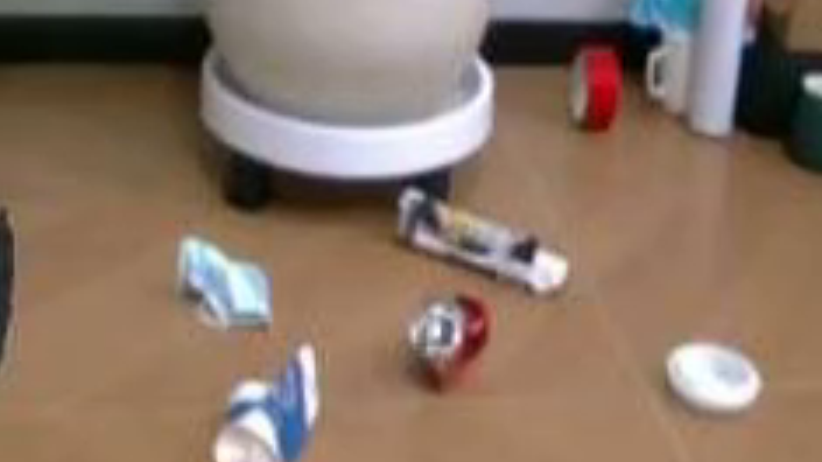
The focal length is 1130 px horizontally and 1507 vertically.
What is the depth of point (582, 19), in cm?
192.2
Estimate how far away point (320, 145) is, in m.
1.35
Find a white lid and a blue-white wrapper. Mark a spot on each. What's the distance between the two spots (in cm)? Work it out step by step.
White lid: pixel (715, 379), depth ≈ 114.7 cm
Blue-white wrapper: pixel (264, 432), depth ≈ 97.6 cm
Difference in the image plane ≈ 44.5 cm
Depth difference = 114.7 - 97.6 = 17.1 cm
Straight-line distance = √(difference in the image plane² + depth difference²) = √(44.5² + 17.1²) = 47.7 cm
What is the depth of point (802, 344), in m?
1.25
